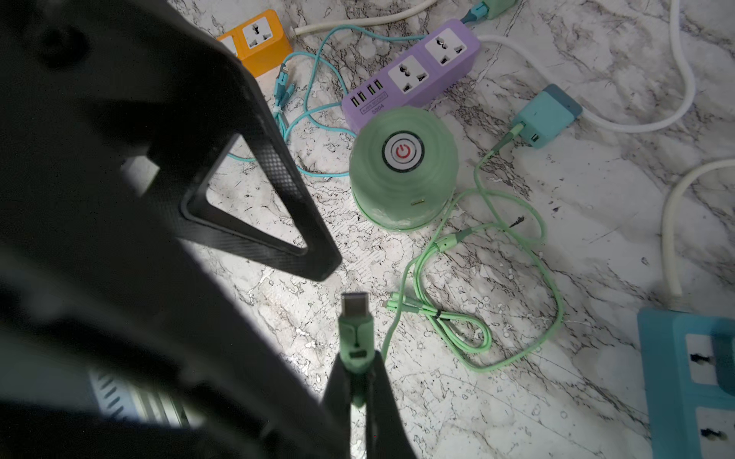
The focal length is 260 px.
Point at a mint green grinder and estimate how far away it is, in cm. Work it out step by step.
Pixel: (404, 167)
Edges: (349, 169), (458, 169)
Size in pixels = 458 − 349 = 109 px
Actual size ≈ 7.8 cm
Depth = focal length × actual size / size in pixels = 260 × 7.8 / 109 = 18.6 cm
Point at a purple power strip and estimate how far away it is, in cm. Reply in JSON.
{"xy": [414, 75], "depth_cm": 28.4}
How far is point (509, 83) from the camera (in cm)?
29.9
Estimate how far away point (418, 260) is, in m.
0.28
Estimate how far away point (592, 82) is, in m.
0.28
